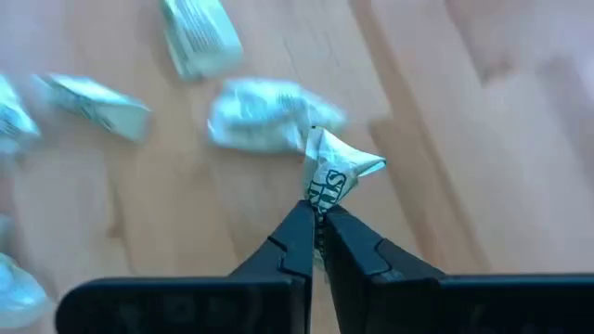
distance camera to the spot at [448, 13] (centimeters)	14
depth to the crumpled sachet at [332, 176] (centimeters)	10
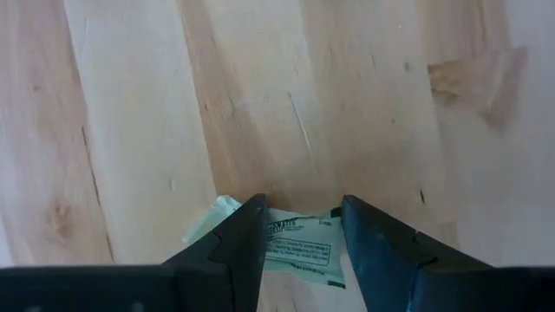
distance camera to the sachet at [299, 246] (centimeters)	11
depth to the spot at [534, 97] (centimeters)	10
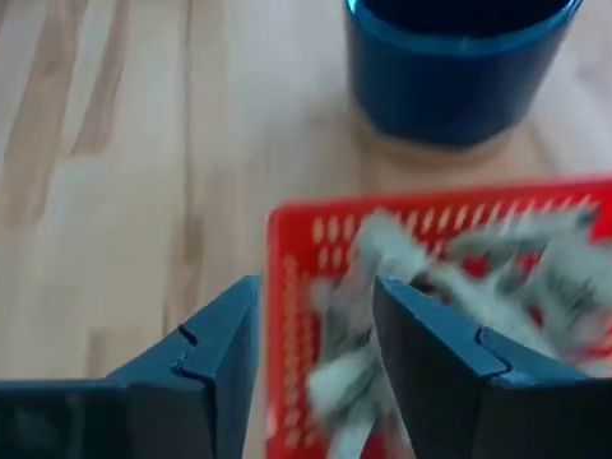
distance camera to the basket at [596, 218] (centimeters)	18
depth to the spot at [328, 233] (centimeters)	19
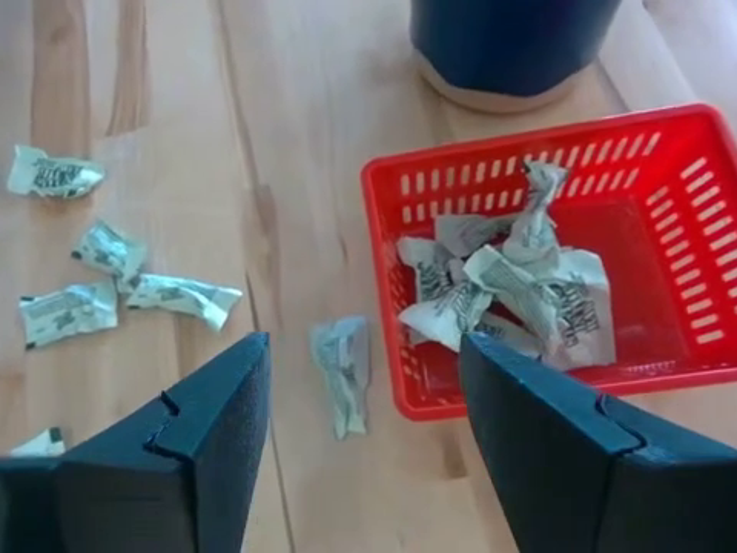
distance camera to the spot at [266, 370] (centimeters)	10
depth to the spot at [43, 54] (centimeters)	34
